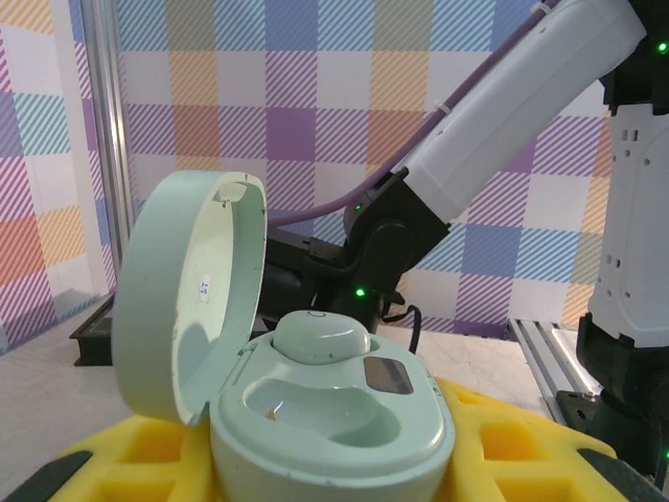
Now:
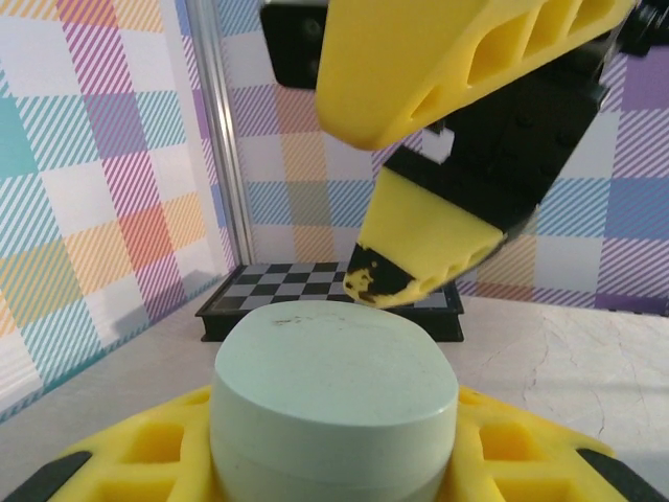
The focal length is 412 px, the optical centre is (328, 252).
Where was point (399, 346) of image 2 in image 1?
moved
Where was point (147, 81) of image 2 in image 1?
[30, 82]
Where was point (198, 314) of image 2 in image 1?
[73, 336]
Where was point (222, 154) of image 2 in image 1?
[110, 168]
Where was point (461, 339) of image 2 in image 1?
hidden
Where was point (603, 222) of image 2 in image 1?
[460, 259]
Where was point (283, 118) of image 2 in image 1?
[181, 140]
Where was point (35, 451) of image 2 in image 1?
out of view
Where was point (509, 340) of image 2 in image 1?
hidden
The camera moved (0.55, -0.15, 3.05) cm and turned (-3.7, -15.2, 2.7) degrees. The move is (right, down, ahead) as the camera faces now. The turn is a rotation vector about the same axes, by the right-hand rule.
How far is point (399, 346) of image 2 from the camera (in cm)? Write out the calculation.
Same point in image 1: it moved, so can't triangulate
Depth by eye: about 6.9 cm
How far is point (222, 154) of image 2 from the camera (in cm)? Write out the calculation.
Same point in image 1: (110, 168)
Lens distortion: small
Without the rotation = (110, 168) rotated by (3.7, 15.2, -2.7) degrees = (229, 156)
Shift in x = 229 - 222 = 7 px, too small to triangulate
Depth by eye: about 79.5 cm
